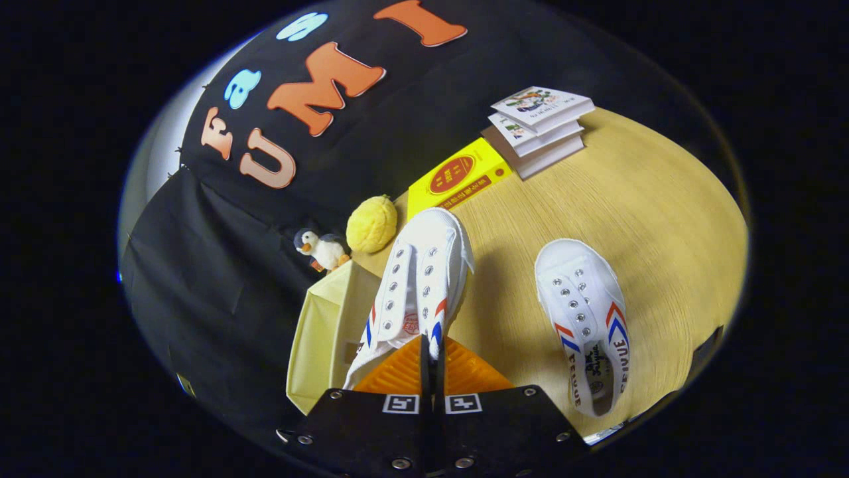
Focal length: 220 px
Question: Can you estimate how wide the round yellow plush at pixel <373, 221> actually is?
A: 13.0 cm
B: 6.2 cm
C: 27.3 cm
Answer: A

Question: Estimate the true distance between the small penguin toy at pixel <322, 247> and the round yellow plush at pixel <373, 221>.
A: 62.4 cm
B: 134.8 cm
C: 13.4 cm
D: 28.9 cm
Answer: D

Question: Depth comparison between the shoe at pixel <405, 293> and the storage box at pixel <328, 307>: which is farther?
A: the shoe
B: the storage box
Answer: B

